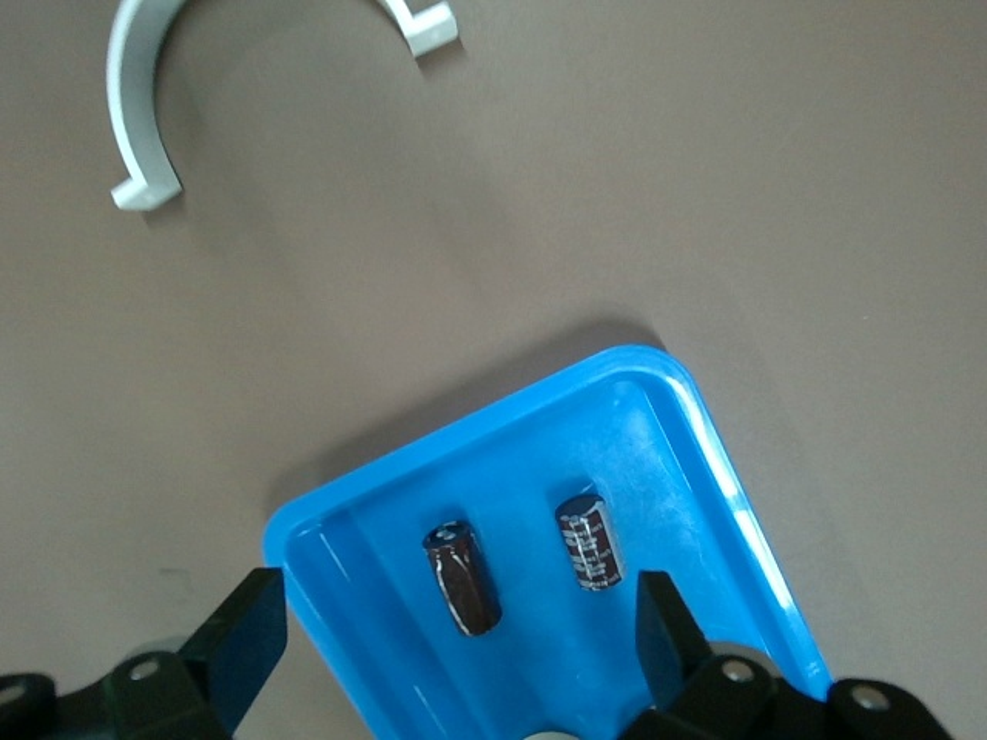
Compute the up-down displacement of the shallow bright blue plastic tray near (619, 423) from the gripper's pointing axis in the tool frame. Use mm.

20 up

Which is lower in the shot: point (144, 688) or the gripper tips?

point (144, 688)

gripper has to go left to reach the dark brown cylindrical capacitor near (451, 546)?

yes

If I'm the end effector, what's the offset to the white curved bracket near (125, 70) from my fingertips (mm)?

178 left, 204 up, 153 forward

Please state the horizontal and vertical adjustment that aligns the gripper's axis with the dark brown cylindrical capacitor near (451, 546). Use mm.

17 left, 49 down

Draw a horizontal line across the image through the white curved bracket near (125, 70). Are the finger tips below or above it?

below

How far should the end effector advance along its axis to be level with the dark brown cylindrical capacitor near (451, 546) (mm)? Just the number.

171

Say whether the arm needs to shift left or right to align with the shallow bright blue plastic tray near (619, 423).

right

